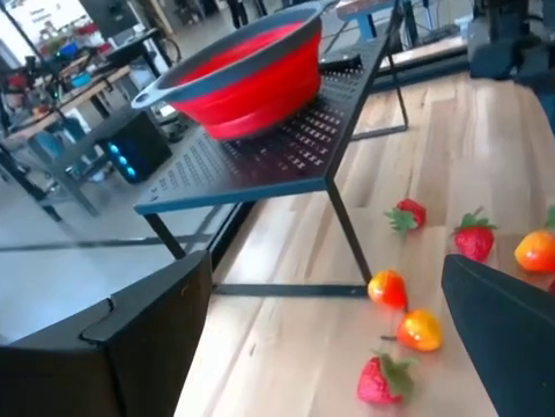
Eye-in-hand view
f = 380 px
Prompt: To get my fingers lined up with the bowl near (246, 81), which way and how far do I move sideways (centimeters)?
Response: left 5.5 cm

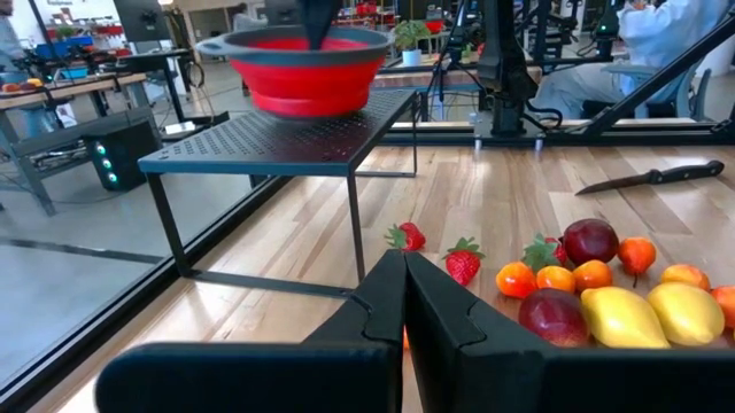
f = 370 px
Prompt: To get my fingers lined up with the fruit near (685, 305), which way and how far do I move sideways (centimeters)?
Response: right 22.0 cm

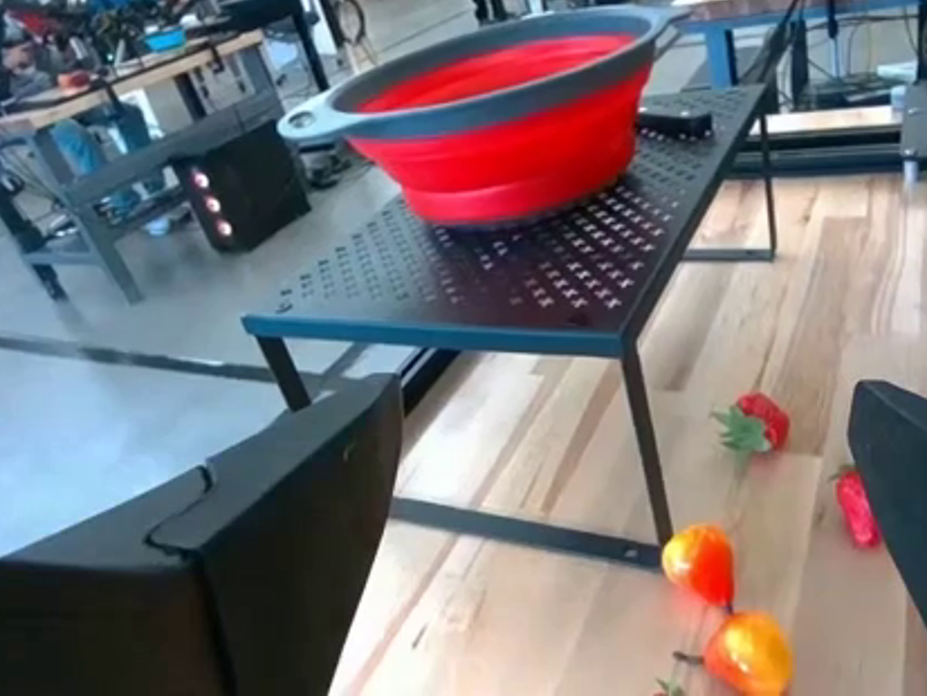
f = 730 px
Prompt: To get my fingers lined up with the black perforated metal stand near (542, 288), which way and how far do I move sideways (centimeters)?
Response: left 2.3 cm

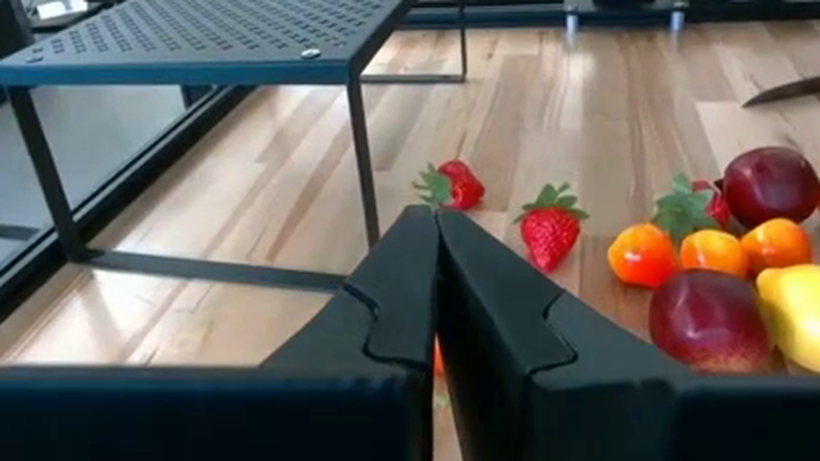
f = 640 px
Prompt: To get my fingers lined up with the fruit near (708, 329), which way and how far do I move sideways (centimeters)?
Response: right 12.8 cm

